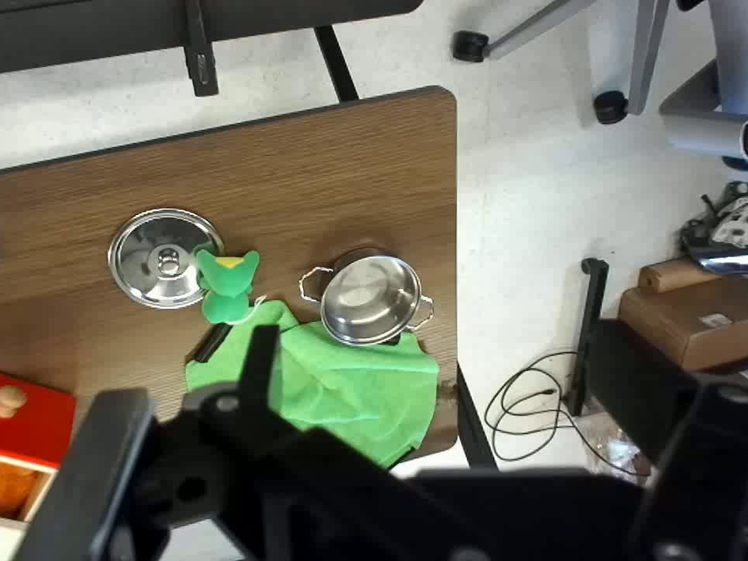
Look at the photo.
To place the rumpled bright green cloth located at x=342, y=382 at the round glossy lid, the robot would have to move it horizontally to the left in the image.
direction to move the small green plush animal to reach the rumpled bright green cloth located at x=342, y=382, left or right: right
In image terms, the vertical direction the rumpled bright green cloth located at x=342, y=382 must move to reach the small green plush animal is up.
the on-screen vertical direction for getting the round glossy lid to the rumpled bright green cloth located at x=342, y=382 is down
